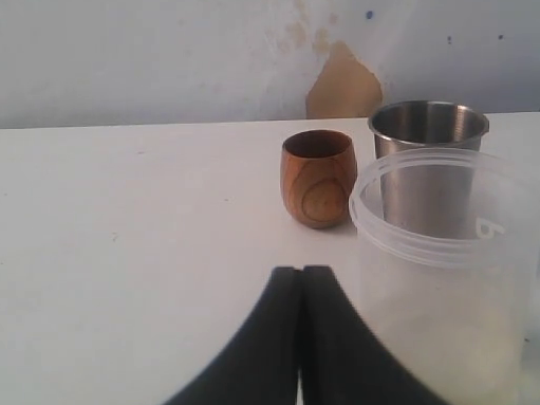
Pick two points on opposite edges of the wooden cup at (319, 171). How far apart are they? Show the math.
True size ≈ 9.1 cm
Edge pixels: (319, 130), (319, 227)
Apparent size = 227 - 130 = 97 px
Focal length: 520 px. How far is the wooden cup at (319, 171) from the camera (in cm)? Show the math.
Depth = focal length · true size / apparent size = 520 · 9.1 / 97 = 48.8 cm
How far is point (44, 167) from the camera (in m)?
0.639
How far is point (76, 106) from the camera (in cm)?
77.3
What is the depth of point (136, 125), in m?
0.754
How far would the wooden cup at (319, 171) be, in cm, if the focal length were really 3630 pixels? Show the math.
Depth = focal length · true size / apparent size = 3630 · 9.1 / 97 = 340.5 cm
